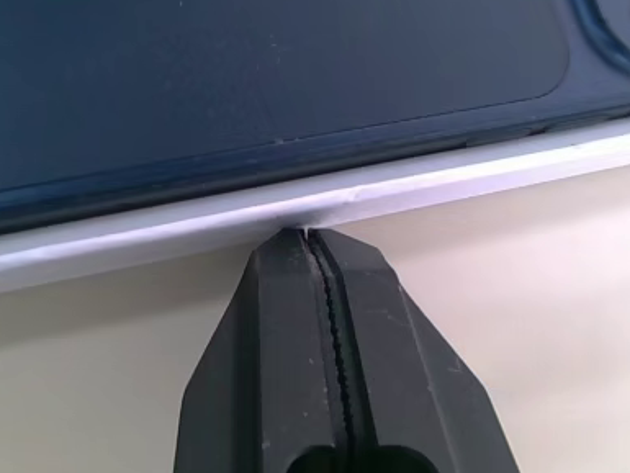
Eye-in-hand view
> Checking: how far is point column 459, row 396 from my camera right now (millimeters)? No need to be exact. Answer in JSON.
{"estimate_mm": 66}
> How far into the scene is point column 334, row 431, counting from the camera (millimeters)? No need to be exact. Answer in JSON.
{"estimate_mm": 62}
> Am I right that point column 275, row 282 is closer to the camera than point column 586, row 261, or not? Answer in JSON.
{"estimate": true}
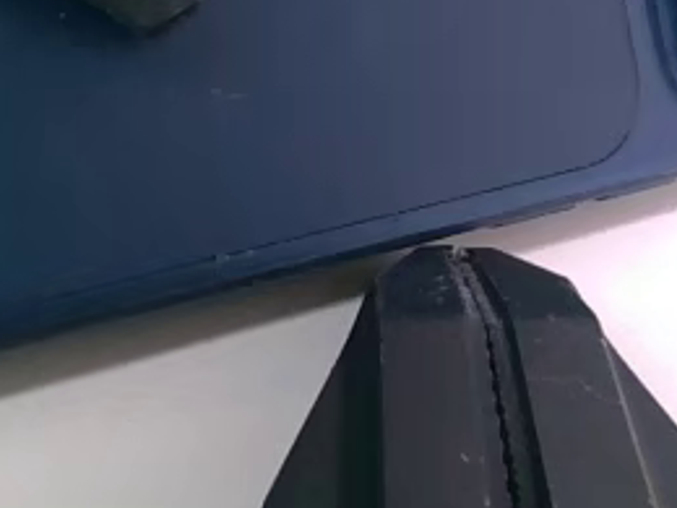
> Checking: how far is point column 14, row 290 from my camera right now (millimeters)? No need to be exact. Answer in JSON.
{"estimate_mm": 83}
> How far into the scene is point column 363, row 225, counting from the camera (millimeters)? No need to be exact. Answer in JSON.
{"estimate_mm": 93}
